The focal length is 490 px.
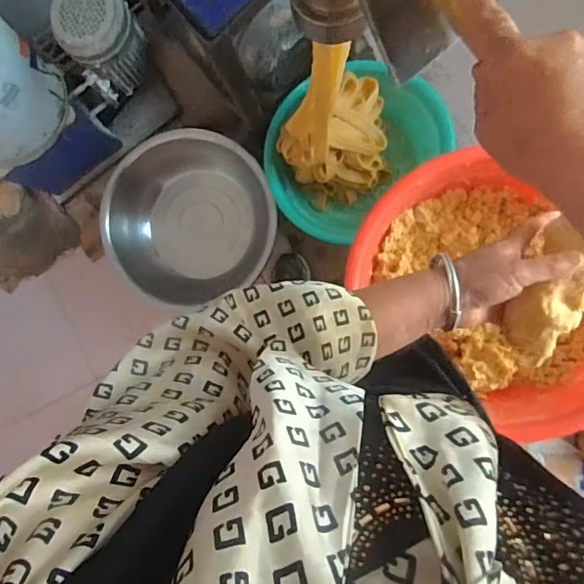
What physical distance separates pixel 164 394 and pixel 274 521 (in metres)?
0.146

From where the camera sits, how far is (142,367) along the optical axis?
367 mm

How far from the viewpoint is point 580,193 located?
0.290 meters

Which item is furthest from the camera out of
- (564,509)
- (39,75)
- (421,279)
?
(39,75)

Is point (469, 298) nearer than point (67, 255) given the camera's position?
Yes

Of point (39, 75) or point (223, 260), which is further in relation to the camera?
point (223, 260)

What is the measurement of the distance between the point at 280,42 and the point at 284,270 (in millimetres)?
588

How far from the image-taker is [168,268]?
1.477 metres

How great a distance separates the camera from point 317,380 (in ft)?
1.053

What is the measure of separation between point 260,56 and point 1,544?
3.821ft

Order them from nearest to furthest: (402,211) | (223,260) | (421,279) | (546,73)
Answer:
(546,73), (421,279), (402,211), (223,260)

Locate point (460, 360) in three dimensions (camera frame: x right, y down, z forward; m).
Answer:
(0.274, 0.112, 0.860)

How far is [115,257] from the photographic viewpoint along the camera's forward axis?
1404 mm

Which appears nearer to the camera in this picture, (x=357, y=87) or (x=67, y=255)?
(x=357, y=87)

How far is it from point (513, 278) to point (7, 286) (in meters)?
1.685

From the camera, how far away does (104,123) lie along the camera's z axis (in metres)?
1.366

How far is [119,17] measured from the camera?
1065mm

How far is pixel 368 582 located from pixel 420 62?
1.167 ft

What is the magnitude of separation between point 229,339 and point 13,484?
189 millimetres

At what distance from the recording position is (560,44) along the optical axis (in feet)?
0.952

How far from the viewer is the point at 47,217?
5.016 ft

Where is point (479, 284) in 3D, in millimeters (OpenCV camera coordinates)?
(158, -7, 444)

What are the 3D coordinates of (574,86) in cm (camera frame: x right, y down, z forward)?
(15.1, -11.2, 28.3)
